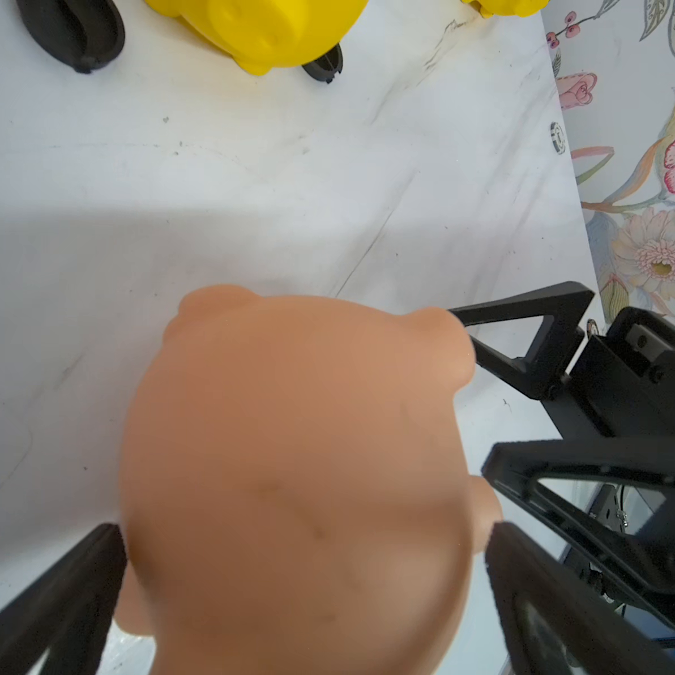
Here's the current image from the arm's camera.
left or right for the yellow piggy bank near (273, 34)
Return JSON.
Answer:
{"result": "left"}
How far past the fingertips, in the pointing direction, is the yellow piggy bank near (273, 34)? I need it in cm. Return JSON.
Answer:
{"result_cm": 11}
